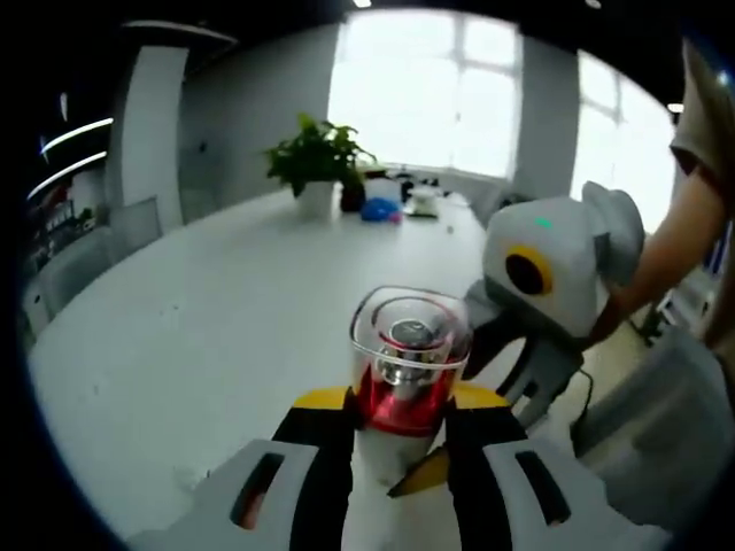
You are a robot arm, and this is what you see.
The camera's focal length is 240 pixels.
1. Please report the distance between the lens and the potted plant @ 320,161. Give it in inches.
27 inches.
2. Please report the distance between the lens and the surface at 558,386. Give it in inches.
4 inches.
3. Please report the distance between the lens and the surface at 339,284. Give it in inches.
17 inches.
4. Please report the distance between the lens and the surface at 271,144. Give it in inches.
76 inches.
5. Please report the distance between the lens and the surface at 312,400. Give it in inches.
4 inches.
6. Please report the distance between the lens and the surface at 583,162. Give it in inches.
61 inches.
